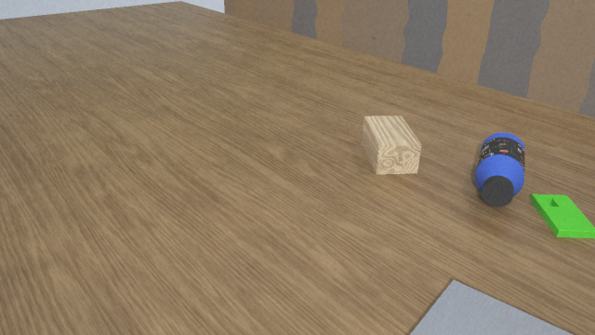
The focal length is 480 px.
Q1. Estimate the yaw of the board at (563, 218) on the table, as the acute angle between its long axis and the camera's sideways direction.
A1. around 87 degrees

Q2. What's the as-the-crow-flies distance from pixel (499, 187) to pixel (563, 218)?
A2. around 70 mm

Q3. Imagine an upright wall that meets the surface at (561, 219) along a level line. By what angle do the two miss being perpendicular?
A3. around 0 degrees

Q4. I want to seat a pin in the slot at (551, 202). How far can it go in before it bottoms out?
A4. around 7 mm

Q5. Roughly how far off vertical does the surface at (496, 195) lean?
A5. around 0 degrees

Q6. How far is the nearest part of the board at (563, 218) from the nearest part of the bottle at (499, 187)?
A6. around 15 mm

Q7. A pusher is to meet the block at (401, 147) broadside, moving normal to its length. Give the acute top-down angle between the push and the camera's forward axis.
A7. around 86 degrees

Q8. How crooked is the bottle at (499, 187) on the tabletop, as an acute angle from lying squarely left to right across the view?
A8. around 66 degrees

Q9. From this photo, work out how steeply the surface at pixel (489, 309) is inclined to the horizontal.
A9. around 0 degrees

